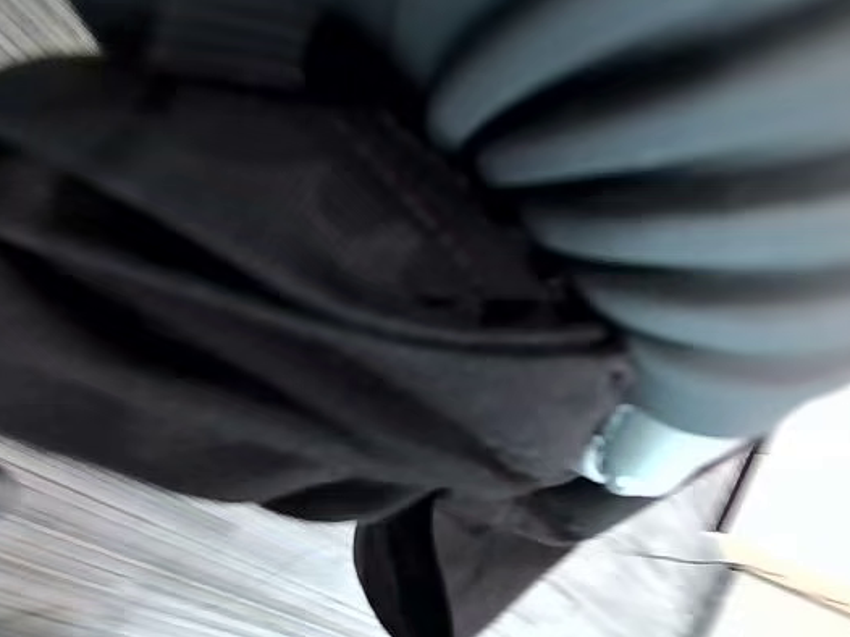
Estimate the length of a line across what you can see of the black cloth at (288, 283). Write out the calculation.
True span ≈ 7.2 cm
Edges: (182, 492), (392, 80)
Apparent span = √((392 − 182)² + (492 − 80)²) = 462 px
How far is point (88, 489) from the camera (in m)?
0.615
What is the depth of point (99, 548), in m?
0.637
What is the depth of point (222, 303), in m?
0.065
